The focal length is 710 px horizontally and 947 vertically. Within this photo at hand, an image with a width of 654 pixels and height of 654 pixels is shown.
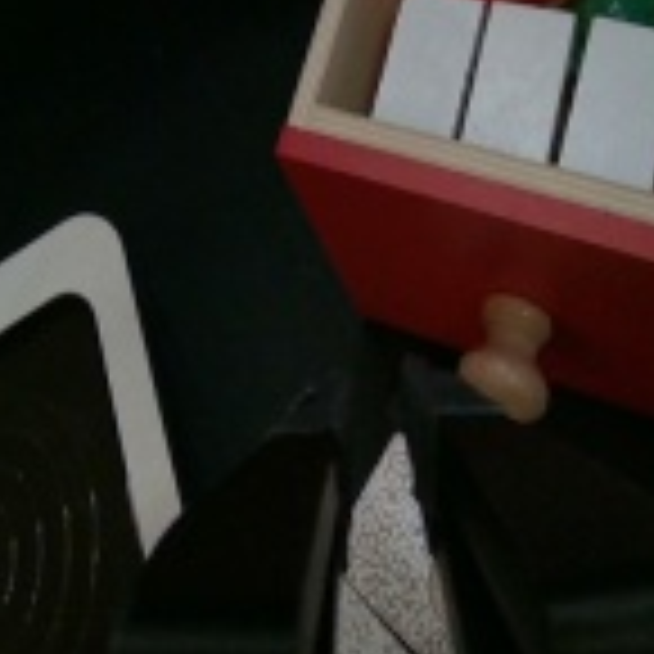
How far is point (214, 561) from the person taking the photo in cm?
8.3

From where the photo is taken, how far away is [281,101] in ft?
0.893

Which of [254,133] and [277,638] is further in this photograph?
[254,133]

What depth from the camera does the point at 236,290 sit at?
0.253 meters

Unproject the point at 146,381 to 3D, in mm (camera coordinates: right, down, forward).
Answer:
(-61, 14, 240)

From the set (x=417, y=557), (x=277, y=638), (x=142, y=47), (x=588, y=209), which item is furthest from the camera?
(x=142, y=47)

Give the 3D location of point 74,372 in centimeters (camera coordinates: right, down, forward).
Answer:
(-8.9, 1.2, 25.2)

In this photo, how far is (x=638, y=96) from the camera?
5.99 inches

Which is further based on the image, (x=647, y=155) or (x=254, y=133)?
(x=254, y=133)

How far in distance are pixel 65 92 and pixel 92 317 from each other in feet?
0.290

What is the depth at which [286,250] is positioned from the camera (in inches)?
9.95

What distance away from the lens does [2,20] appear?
0.323 meters

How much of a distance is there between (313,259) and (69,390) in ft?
0.301

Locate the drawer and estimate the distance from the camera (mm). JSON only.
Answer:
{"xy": [557, 245], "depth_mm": 146}

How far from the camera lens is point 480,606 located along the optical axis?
114 mm

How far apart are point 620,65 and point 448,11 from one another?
0.041 m

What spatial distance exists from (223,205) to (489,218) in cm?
13.9

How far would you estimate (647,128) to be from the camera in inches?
5.89
